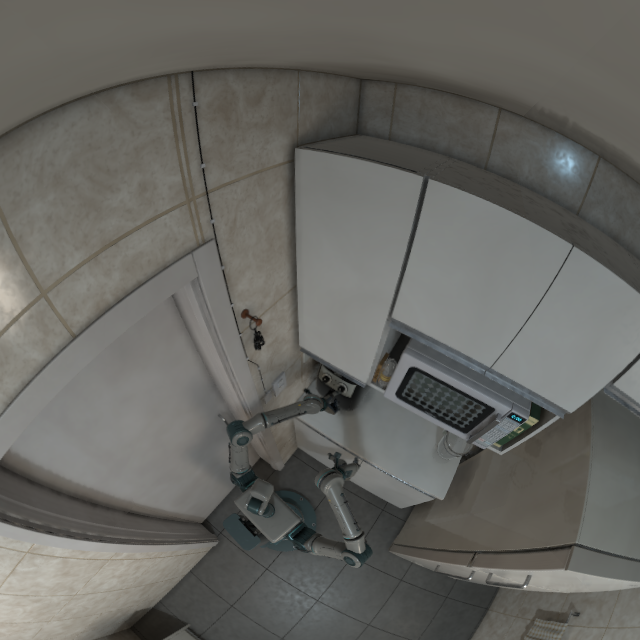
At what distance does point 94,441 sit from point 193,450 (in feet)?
2.117

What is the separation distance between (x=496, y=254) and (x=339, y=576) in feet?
7.826

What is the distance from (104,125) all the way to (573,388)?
1.174 m

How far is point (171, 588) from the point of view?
1220 mm

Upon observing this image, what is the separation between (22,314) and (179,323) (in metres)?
0.597

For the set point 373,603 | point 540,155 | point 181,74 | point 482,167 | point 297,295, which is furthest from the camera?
point 373,603

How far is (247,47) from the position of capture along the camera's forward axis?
0.204 metres

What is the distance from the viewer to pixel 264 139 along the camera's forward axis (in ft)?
1.779

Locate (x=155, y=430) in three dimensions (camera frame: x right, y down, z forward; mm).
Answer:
(-679, 456, 926)

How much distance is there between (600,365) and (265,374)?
3.829ft

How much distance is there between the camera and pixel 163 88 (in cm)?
28.8

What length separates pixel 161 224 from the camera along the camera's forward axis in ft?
1.452

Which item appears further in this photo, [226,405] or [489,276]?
[226,405]

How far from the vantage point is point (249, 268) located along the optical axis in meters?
0.735

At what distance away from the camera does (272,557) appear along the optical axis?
1.578m

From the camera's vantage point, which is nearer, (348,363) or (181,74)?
(181,74)

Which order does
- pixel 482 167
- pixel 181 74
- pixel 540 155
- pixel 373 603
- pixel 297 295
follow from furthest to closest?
1. pixel 373 603
2. pixel 297 295
3. pixel 482 167
4. pixel 540 155
5. pixel 181 74

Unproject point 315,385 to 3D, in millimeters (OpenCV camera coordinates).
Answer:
(-28, 414, 1699)

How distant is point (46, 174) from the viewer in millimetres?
209

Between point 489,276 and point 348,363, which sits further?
point 348,363

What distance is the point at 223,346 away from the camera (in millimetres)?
774

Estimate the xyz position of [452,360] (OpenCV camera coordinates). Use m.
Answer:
(0.429, 0.131, 0.809)

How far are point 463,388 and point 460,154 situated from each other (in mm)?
747
